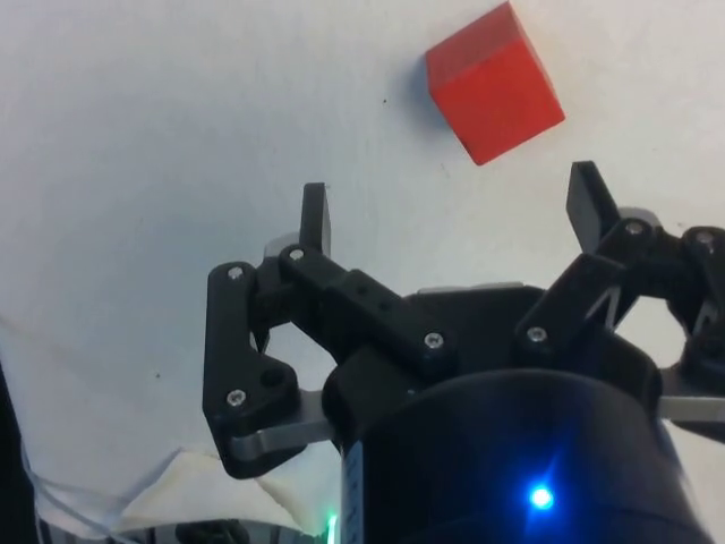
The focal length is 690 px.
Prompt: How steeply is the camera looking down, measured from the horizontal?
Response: Approximately 52°

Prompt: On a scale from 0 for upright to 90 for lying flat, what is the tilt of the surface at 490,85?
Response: Approximately 88°

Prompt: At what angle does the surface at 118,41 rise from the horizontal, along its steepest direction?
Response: Approximately 0°

